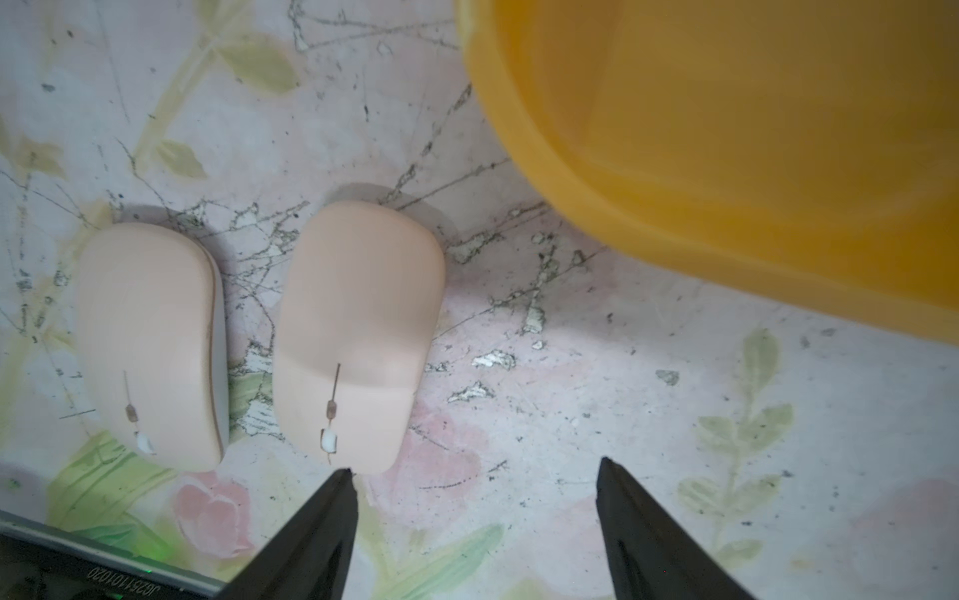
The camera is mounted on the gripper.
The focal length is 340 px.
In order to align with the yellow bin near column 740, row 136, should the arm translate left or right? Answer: right
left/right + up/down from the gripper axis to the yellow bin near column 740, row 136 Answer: Right 8.3 cm; up 8.2 cm.
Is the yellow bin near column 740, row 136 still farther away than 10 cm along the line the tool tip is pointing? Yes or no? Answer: No.
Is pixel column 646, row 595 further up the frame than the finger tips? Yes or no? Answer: No.
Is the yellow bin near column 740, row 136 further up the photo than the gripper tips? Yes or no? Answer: Yes.
